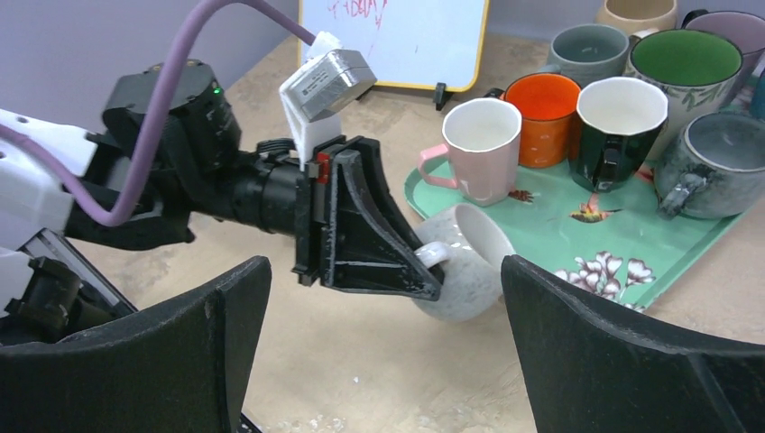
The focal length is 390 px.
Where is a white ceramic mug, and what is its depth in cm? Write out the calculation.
Location: (463, 238)
Edges: (463, 321), (465, 203)
Apparent span = √((465 - 463)² + (321 - 203)²) = 118 px
True span ≈ 9.8 cm
Depth = focal length × true span / apparent span = 390 × 9.8 / 118 = 32.4 cm
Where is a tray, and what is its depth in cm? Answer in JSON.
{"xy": [596, 238], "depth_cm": 43.6}
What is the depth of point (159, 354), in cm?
7.7
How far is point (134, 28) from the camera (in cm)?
64.5
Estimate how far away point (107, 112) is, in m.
0.229
